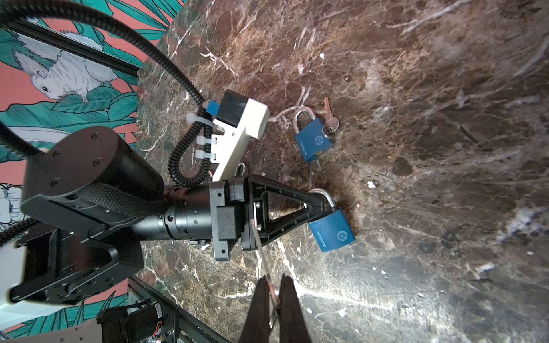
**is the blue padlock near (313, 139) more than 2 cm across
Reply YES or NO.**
YES

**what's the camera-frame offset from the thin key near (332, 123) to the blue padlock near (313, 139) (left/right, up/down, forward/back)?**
2.2 cm to the left, 1.8 cm down, 0.2 cm forward

